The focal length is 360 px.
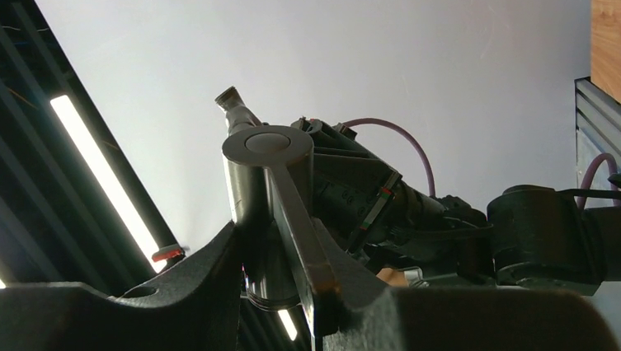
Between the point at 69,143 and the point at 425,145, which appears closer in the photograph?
the point at 425,145

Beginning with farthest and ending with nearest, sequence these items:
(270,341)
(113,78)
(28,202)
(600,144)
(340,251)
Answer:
(270,341) → (28,202) → (113,78) → (600,144) → (340,251)

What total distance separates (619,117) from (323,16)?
414 millimetres

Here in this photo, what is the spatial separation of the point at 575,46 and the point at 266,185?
58.9 centimetres

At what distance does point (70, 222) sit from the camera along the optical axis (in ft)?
8.311

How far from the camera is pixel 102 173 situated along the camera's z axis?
2740mm

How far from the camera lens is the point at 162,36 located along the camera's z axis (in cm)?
68.2

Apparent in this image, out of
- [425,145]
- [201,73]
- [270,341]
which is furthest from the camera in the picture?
[270,341]

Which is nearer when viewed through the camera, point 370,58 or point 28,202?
point 370,58

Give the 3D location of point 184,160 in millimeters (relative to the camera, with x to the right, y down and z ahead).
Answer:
(-300, -36, 828)

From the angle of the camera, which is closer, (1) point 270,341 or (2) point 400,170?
(2) point 400,170

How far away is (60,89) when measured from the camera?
2965 millimetres

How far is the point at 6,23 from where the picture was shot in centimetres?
269.7

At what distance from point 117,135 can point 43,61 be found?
9.321 ft

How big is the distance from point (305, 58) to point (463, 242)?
430 mm

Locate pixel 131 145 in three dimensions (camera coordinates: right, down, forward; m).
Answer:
(-0.443, -0.075, 0.853)

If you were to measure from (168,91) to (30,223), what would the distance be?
7.339ft

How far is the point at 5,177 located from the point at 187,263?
2.833 metres

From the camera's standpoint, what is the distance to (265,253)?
0.369ft

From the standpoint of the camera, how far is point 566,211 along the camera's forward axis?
308 millimetres

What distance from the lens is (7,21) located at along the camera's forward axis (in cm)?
270.3

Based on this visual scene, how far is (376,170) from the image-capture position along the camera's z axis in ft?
0.698

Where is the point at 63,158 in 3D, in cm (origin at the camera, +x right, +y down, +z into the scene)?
(-189.4, -13.0, 259.9)
